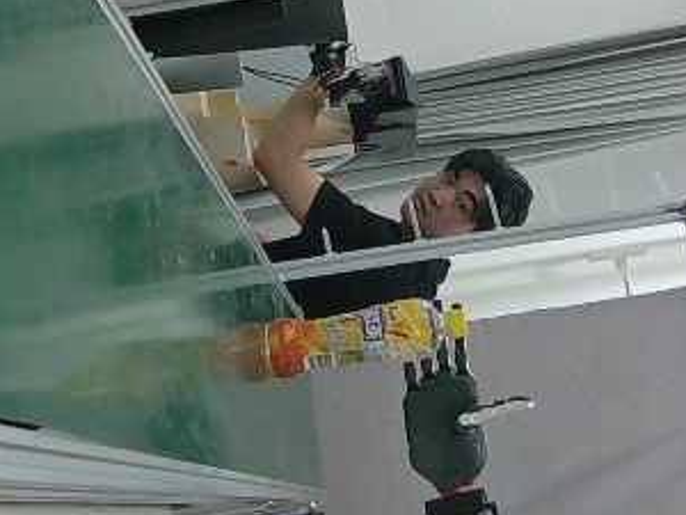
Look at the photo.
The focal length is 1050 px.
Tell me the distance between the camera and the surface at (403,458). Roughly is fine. Roughly 1.86 m from the viewpoint.
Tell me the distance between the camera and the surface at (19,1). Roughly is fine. Around 0.43 m.
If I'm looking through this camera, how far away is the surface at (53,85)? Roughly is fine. It's 0.46 m away.
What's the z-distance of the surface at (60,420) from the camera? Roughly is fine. Its depth is about 0.42 m.
